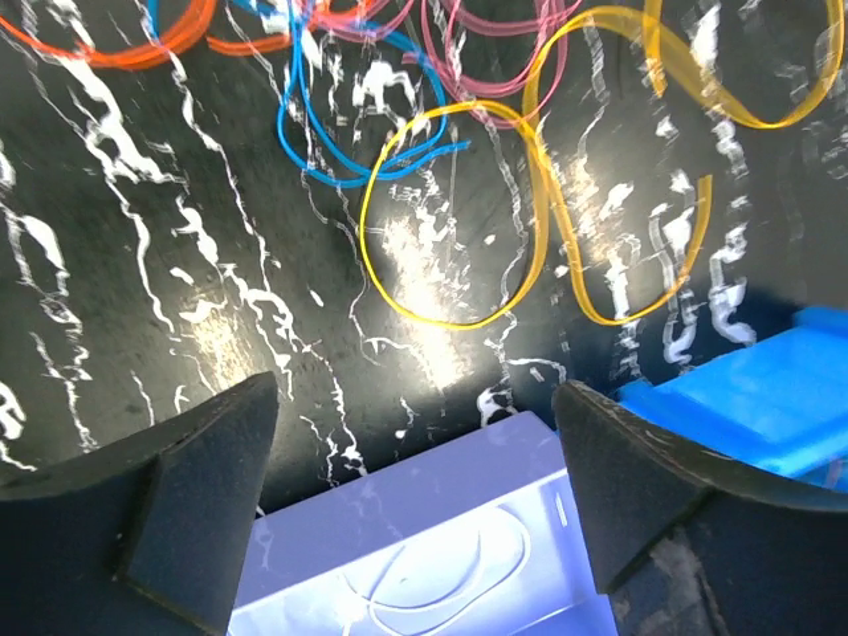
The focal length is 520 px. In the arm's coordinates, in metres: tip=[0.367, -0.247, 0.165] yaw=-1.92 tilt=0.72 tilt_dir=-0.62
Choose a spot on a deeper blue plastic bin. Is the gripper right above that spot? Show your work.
Deeper blue plastic bin: at (766, 404)
Spot straight below the gripper: (363, 311)
Gap right in the image ≈ 0.209 m
Gap up in the image ≈ -0.044 m
Image right, in the arm's axes = (cos(yaw), sin(yaw)) = (cos(-1.92), sin(-1.92)) = (-0.342, -0.940)
Image up, in the arm's axes = (-sin(yaw), cos(yaw)) = (0.940, -0.342)
Move = gap right × image right + gap up × image up = 0.209 × (-0.342, -0.940) + (-0.044) × (0.940, -0.342) = (-0.113, -0.181) m
Target = tip + move = (0.367, -0.247) + (-0.113, -0.181) = (0.254, -0.428) m
Length of the move = √((-0.113)² + (-0.181)²) = 0.213 m
Lined up (within 0.02 m)? 0.213 ≥ 0.02, so no
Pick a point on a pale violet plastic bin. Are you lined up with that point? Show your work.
Pale violet plastic bin: at (457, 539)
Spot straight below the gripper: (363, 311)
Gap right in the image ≈ 0.060 m
Gap up in the image ≈ -0.150 m
Image right, in the arm's axes = (cos(yaw), sin(yaw)) = (cos(-1.92), sin(-1.92)) = (-0.342, -0.940)
Image up, in the arm's axes = (-sin(yaw), cos(yaw)) = (0.940, -0.342)
Move = gap right × image right + gap up × image up = 0.060 × (-0.342, -0.940) + (-0.150) × (0.940, -0.342) = (-0.162, -0.005) m
Target = tip + move = (0.367, -0.247) + (-0.162, -0.005) = (0.205, -0.252) m
Length of the move = √((-0.162)² + (-0.005)²) = 0.162 m
Lined up (within 0.02 m)? 0.162 ≥ 0.02, so no
